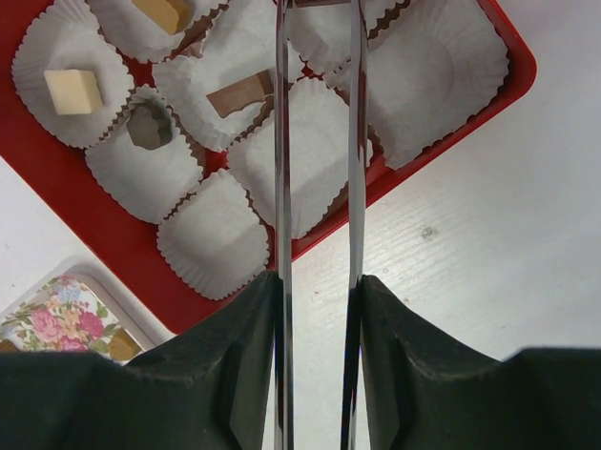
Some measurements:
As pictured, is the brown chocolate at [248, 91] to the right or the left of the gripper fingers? left
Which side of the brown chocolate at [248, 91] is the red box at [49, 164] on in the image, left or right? left
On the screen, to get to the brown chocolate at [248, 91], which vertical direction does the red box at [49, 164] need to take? up
